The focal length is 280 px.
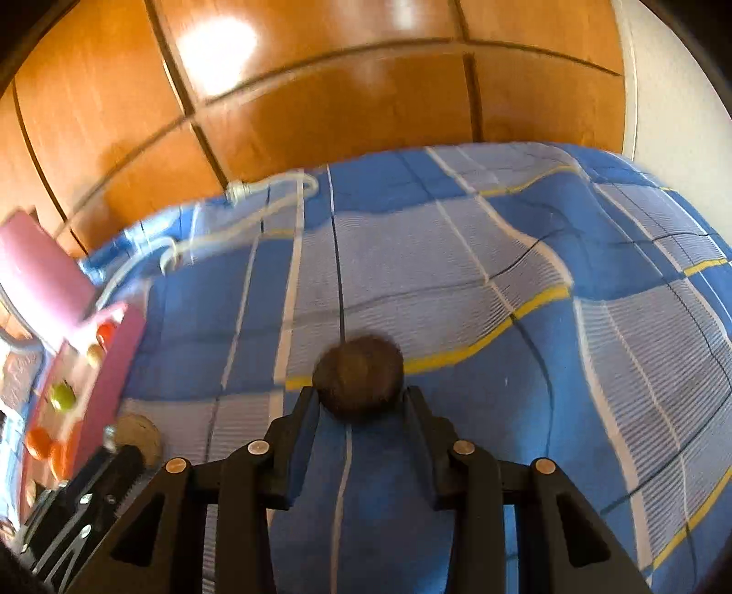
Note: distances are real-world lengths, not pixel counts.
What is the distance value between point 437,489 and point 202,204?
1.391 feet

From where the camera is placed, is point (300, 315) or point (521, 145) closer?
point (300, 315)

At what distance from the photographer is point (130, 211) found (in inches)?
13.45

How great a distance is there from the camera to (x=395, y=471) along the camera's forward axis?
0.103 metres

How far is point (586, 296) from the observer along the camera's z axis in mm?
131

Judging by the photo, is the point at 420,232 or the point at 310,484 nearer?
the point at 310,484

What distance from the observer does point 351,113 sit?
302 millimetres

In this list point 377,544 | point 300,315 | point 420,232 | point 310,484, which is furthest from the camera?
point 420,232

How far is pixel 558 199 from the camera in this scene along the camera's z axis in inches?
7.67

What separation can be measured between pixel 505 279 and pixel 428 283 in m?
0.049

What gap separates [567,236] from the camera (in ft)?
0.544

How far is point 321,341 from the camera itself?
161mm

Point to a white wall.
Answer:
[677, 92]

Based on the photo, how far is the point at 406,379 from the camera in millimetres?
131

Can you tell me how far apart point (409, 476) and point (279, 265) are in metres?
0.180

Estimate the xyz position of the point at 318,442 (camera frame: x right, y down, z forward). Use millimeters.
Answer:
(-19, 57, 120)

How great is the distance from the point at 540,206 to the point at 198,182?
1.447ft

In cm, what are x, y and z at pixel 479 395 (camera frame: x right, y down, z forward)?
(5.4, 3.5, 11.5)

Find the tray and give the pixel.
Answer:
(115,366)

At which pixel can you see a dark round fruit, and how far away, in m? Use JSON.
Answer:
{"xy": [359, 379], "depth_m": 0.108}
